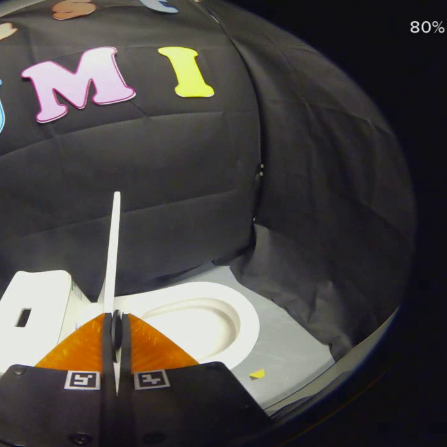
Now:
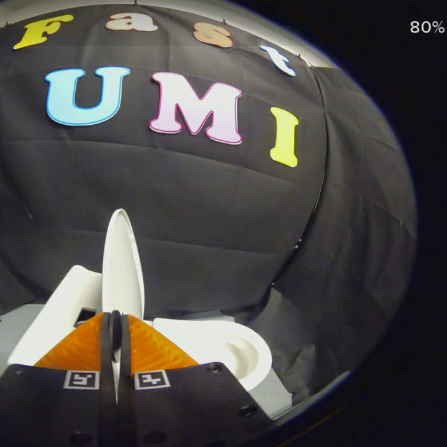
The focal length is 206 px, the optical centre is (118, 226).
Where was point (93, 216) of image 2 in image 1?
[31, 220]
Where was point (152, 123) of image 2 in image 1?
[38, 117]
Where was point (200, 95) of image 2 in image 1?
[73, 70]
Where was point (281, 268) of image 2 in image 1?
[255, 200]
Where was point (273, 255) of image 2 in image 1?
[237, 194]
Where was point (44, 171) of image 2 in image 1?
out of view
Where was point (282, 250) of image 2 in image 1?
[245, 186]
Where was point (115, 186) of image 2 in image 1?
[35, 187]
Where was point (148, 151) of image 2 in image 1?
[47, 143]
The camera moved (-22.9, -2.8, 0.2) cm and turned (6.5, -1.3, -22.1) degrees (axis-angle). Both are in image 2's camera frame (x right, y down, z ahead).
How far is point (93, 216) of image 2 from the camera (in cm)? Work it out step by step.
Match in image 1: (31, 220)
Lens distortion: too large to triangulate
Estimated depth: about 85.5 cm
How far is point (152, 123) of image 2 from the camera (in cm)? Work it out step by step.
Match in image 1: (38, 117)
Lens distortion: too large to triangulate
Estimated depth: about 65.9 cm
